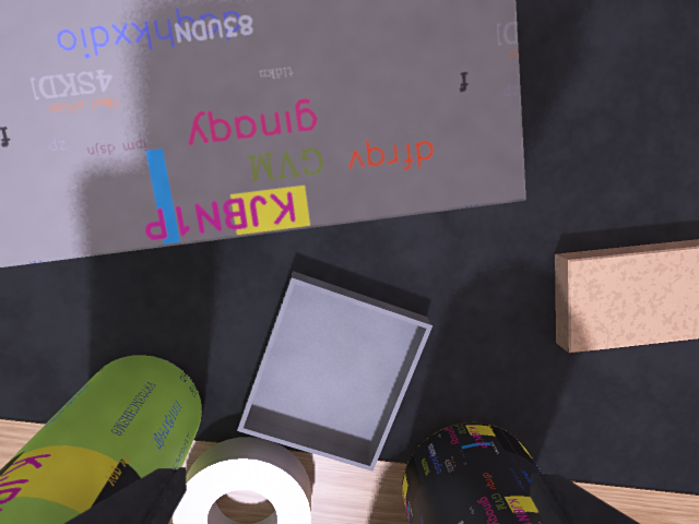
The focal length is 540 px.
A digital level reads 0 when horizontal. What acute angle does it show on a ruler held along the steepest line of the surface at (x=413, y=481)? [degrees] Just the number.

90

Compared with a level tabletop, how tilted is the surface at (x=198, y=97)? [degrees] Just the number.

0

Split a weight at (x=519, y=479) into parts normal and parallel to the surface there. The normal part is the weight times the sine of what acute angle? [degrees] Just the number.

0

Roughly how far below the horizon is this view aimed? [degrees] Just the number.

78

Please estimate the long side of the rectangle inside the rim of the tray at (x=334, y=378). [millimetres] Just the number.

71

